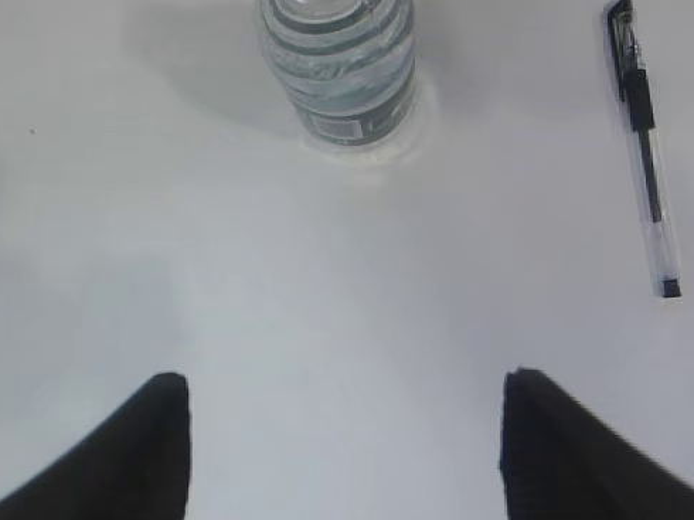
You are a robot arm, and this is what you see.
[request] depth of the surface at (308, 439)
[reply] ~35 cm
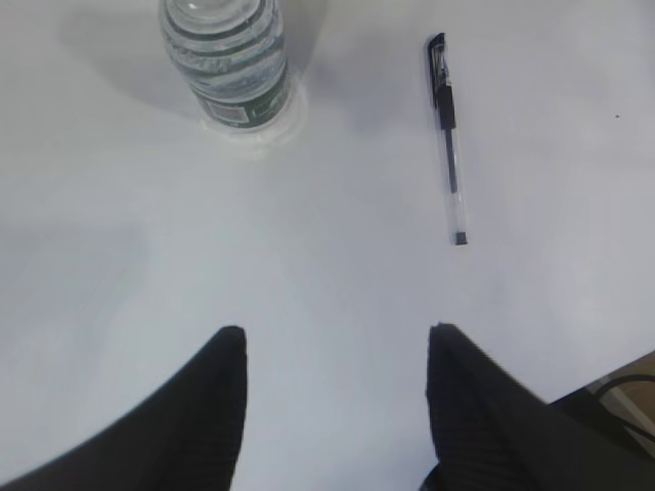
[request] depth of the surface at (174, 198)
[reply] ~34 cm
